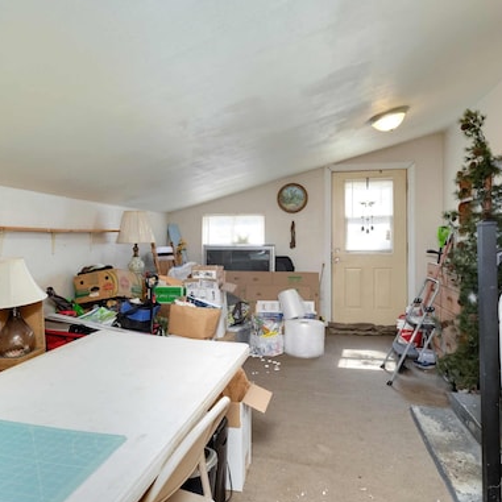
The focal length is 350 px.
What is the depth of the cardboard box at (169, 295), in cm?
288.5
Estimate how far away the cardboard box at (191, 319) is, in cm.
246.3
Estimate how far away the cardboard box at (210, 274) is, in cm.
370.0
